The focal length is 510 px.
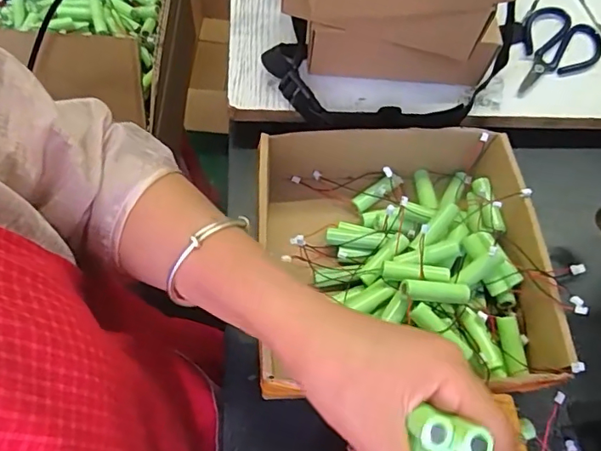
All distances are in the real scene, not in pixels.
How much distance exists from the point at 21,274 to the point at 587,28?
56.3cm

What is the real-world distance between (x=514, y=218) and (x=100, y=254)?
11.75 inches

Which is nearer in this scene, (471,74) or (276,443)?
(276,443)

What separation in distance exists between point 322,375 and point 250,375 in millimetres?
166

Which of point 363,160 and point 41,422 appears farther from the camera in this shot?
point 363,160

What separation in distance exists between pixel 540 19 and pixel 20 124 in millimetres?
495

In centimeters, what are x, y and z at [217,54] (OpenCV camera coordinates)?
(-26.8, -54.7, 163.1)

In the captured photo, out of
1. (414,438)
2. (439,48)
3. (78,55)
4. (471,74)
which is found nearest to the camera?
(414,438)

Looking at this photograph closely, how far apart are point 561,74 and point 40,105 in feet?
1.52

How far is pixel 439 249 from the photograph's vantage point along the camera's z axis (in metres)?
0.38

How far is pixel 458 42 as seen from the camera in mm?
401

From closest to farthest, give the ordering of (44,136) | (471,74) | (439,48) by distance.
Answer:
(44,136), (439,48), (471,74)

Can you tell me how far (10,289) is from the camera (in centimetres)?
21.7

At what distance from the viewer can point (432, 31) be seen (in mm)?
395

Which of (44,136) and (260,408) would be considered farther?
(260,408)

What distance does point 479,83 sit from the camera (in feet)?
1.56

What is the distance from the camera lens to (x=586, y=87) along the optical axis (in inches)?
19.47

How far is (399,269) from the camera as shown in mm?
371

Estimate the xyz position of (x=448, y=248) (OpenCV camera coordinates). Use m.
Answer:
(0.110, 0.017, 0.381)

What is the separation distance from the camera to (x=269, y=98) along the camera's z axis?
1.490 feet

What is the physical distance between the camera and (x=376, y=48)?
435mm

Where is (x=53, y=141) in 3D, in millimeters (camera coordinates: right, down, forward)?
(-134, -45, 275)

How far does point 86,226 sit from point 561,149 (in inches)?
17.21
